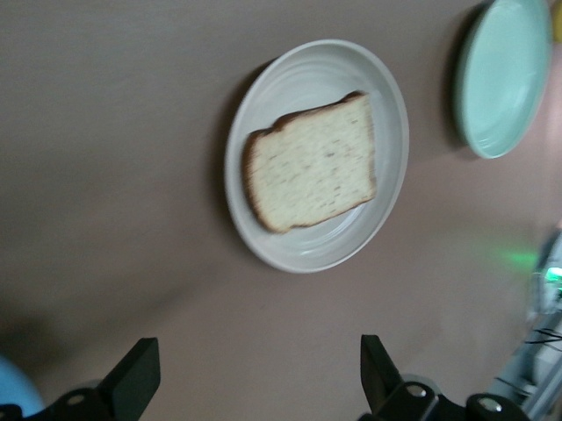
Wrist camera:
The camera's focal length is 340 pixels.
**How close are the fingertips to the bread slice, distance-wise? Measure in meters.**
0.173

